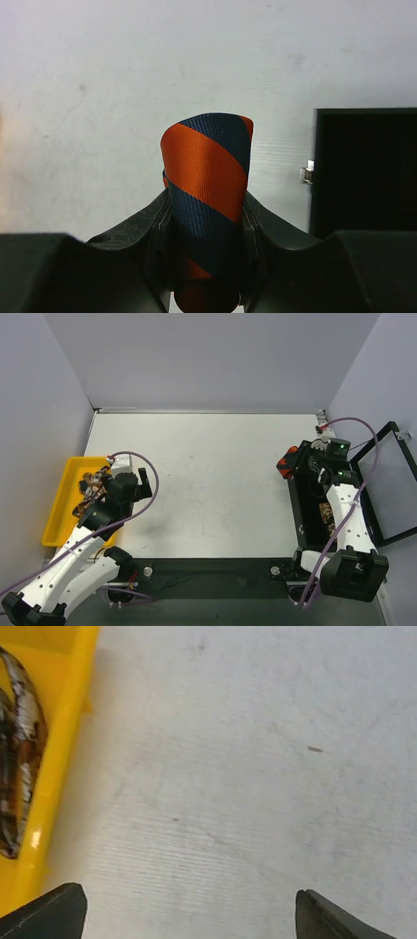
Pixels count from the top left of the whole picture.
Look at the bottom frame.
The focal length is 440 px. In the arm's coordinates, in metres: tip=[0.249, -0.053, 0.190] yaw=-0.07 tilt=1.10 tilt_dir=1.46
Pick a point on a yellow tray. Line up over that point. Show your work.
Yellow tray: pixel (61, 629)
Going straight down, the gripper lands at: (183, 923)
Gap right in the image ≈ -0.093 m
Gap up in the image ≈ 0.206 m
Image right, in the arm's axes = (cos(yaw), sin(yaw)) = (cos(-0.07), sin(-0.07)) = (0.998, -0.070)
Image up, in the arm's axes = (-sin(yaw), cos(yaw)) = (0.070, 0.998)
Move = gap right × image right + gap up × image up = -0.093 × (0.998, -0.070) + 0.206 × (0.070, 0.998) = (-0.078, 0.212) m
Target = tip + move = (0.249, -0.053) + (-0.078, 0.212) = (0.171, 0.159) m
Length of the move = √((-0.078)² + 0.212²) = 0.226 m
Lined up already (within 0.02 m)? 0.226 ≥ 0.02, so no
